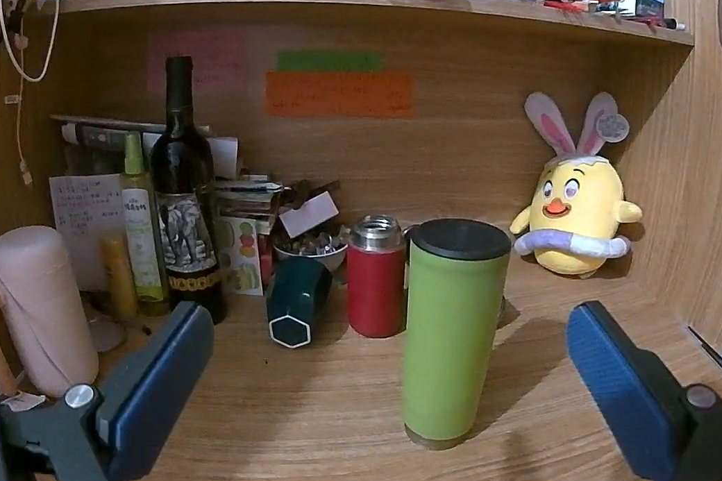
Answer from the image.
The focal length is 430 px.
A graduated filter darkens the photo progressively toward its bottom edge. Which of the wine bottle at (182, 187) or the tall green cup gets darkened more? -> the tall green cup
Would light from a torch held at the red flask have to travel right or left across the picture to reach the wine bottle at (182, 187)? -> left
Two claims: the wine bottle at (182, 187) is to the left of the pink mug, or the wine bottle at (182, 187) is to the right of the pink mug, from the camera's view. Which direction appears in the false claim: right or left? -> left
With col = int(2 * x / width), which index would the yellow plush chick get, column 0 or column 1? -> column 1
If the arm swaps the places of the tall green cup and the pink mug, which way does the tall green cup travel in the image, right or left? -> left
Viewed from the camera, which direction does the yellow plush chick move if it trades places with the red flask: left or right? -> left
